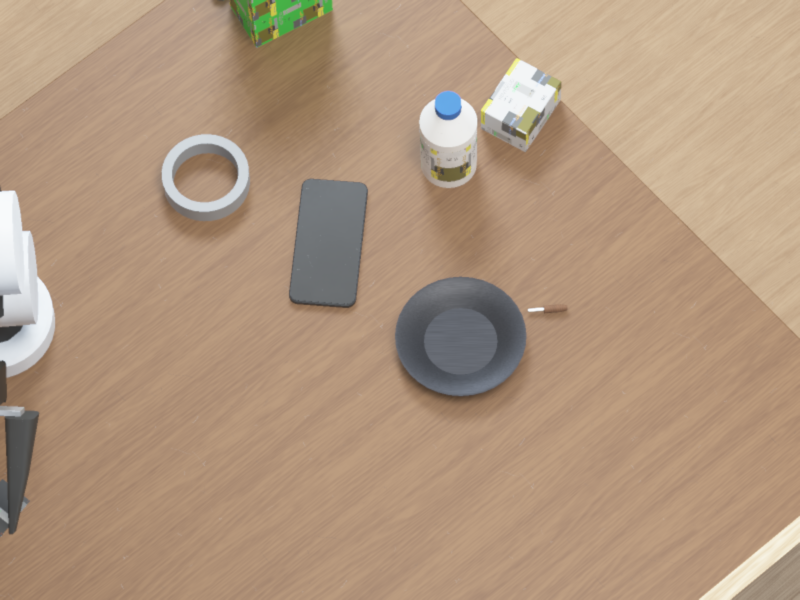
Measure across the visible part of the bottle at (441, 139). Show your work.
Actual span ≈ 6.2 cm
Opposite edges: (420, 139), (476, 139)
Apparent span = 476 − 420 = 56 px
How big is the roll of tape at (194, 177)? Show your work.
Actual span ≈ 9.9 cm
Opposite edges: (162, 177), (249, 177)
Apparent span = 249 − 162 = 87 px
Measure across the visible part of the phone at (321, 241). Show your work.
Actual span ≈ 7.5 cm
Opposite edges: (295, 239), (361, 246)
Apparent span = √((361 − 295)² + (246 − 239)²) = 66 px
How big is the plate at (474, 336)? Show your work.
Actual span ≈ 14.4 cm
Opposite edges: (395, 336), (525, 336)
Apparent span = 525 − 395 = 130 px
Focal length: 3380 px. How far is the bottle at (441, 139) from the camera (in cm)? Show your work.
Depth = focal length × actual span ÷ apparent span = 3380 × 6.2 ÷ 56 = 374.2 cm
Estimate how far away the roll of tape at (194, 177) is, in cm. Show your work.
Depth = focal length × actual span ÷ apparent span = 3380 × 9.9 ÷ 87 = 384.6 cm
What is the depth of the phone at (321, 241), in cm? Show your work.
Depth = focal length × actual span ÷ apparent span = 3380 × 7.5 ÷ 66 = 384.1 cm
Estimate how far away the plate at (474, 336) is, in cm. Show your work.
Depth = focal length × actual span ÷ apparent span = 3380 × 14.4 ÷ 130 = 374.4 cm
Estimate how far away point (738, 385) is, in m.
3.733
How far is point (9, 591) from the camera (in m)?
3.644
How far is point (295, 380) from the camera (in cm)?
374.6
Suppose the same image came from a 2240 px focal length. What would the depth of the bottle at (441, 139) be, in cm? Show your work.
Depth = focal length × actual span ÷ apparent span = 2240 × 6.2 ÷ 56 = 248.0 cm
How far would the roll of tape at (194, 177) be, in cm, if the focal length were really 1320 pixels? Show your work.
Depth = focal length × actual span ÷ apparent span = 1320 × 9.9 ÷ 87 = 150.2 cm
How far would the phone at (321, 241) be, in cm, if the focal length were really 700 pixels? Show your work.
Depth = focal length × actual span ÷ apparent span = 700 × 7.5 ÷ 66 = 79.5 cm
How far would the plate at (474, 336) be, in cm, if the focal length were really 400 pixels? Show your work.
Depth = focal length × actual span ÷ apparent span = 400 × 14.4 ÷ 130 = 44.3 cm
